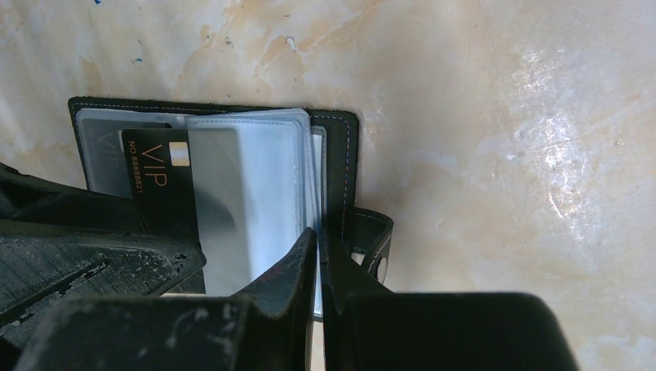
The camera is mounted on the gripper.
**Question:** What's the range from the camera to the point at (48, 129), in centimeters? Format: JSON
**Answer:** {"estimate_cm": 20.0}

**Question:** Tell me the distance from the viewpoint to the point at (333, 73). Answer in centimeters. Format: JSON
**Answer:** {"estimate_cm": 13.6}

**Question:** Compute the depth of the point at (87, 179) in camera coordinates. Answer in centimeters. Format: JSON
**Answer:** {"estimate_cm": 18.5}

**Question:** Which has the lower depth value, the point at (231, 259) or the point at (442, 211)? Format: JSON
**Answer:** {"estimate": "point at (442, 211)"}

